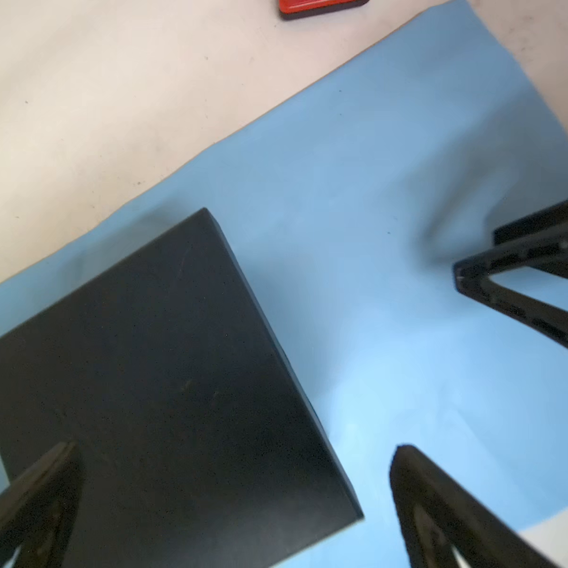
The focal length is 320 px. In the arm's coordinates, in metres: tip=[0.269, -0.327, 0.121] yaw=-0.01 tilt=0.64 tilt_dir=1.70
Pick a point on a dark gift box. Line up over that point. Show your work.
Dark gift box: pixel (158, 383)
Spot straight below the gripper: (242, 436)
Gap right in the image ~ -0.036 m
Gap up in the image ~ 0.019 m
Image right, in the arm's axes = (cos(yaw), sin(yaw)) = (cos(-0.01), sin(-0.01)) = (1.000, -0.010)
Image up, in the arm's axes = (-sin(yaw), cos(yaw)) = (0.010, 1.000)
Move = gap right * image right + gap up * image up = -0.036 * (1.000, -0.010) + 0.019 * (0.010, 1.000) = (-0.036, 0.019) m
Goal = tip + move = (0.269, -0.327) + (-0.036, 0.019) = (0.233, -0.308) m
Distance to move = sqrt((-0.036)**2 + 0.019**2) = 0.041 m
Lined up to begin with (within 0.02 m)? 0.041 >= 0.02, so no
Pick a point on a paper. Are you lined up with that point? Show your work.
Paper: pixel (374, 197)
Spot straight below the gripper: (242, 436)
Gap right in the image ~ 0.078 m
Gap up in the image ~ 0.118 m
Image right, in the arm's axes = (cos(yaw), sin(yaw)) = (cos(-0.01), sin(-0.01)) = (1.000, -0.010)
Image up, in the arm's axes = (-sin(yaw), cos(yaw)) = (0.010, 1.000)
Move = gap right * image right + gap up * image up = 0.078 * (1.000, -0.010) + 0.118 * (0.010, 1.000) = (0.079, 0.117) m
Goal = tip + move = (0.269, -0.327) + (0.079, 0.117) = (0.348, -0.210) m
Distance to move = sqrt(0.079**2 + 0.117**2) = 0.141 m
Lined up (within 0.02 m)? 0.141 >= 0.02, so no
